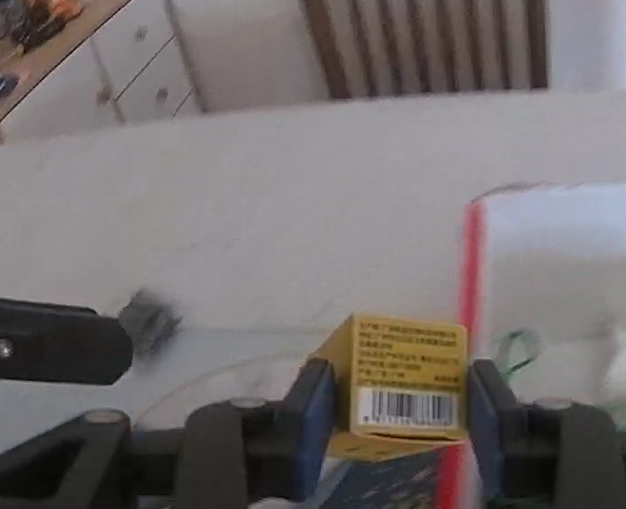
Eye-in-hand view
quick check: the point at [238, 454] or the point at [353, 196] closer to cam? The point at [238, 454]
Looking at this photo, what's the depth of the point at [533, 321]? Roughly 37.1 cm
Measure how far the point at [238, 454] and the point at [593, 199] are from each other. Roughly 27.8 cm
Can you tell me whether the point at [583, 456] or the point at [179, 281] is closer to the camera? The point at [583, 456]
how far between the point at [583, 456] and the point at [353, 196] Roughly 47.7 cm
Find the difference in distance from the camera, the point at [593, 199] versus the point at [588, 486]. Roughly 24.1 cm
